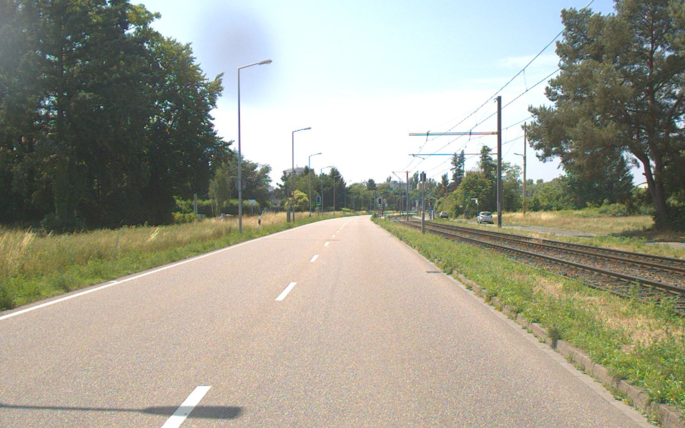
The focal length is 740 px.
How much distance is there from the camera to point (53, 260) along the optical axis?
16.8m

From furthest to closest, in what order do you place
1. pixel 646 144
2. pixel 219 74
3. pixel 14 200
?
pixel 219 74
pixel 14 200
pixel 646 144

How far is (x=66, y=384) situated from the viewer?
6435 millimetres

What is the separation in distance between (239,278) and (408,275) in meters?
3.70

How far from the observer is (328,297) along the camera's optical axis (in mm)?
12447

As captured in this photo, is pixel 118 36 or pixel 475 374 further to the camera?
pixel 118 36

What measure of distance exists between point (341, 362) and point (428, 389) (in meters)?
1.17

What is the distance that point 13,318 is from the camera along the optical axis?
33.1 feet

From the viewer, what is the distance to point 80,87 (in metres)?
46.8

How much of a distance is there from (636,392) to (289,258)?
633 inches

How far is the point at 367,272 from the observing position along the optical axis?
1700 centimetres

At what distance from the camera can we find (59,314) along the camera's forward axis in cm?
1055

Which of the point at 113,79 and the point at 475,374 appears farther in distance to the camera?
the point at 113,79

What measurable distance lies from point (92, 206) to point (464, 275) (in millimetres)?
50633

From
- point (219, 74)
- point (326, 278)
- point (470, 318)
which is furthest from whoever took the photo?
point (219, 74)

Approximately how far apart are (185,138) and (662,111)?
39821 mm

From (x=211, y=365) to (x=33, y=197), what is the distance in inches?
2270

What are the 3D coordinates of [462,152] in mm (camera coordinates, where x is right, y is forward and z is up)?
(9772, 60023, 4727)

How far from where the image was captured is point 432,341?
843cm

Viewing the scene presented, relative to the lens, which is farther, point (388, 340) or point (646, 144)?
point (646, 144)

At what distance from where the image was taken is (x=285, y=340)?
834cm

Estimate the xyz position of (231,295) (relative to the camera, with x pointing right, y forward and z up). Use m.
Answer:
(-1.88, 12.71, -1.31)

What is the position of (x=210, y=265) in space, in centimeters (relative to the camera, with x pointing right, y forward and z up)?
(-336, 1910, -126)
